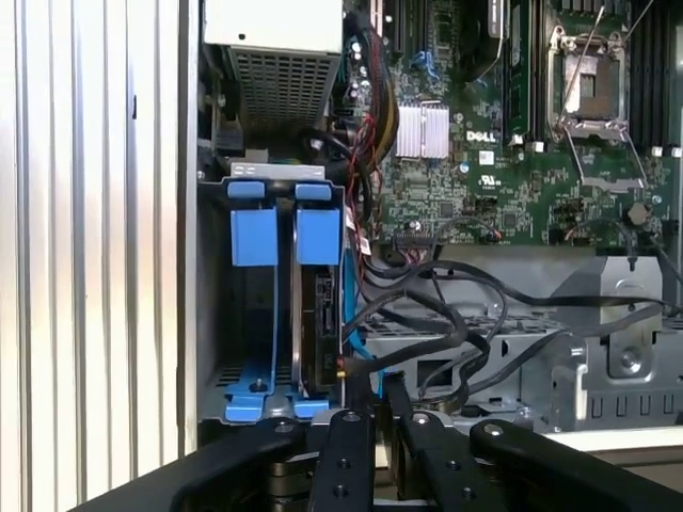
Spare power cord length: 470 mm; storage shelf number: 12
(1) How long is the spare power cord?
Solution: 470 mm
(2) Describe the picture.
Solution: A black gripper reaches into an open Dell computer with a green motherboard, blue drive brackets, a power supply and loose black cables, next to a ribbed metallic surface.
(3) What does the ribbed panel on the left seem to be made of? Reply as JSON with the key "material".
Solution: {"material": "metal"}
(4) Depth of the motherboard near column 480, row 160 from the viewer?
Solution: 35.7 centimetres
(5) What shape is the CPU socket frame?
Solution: The CPU socket frame is roughly rectangular.
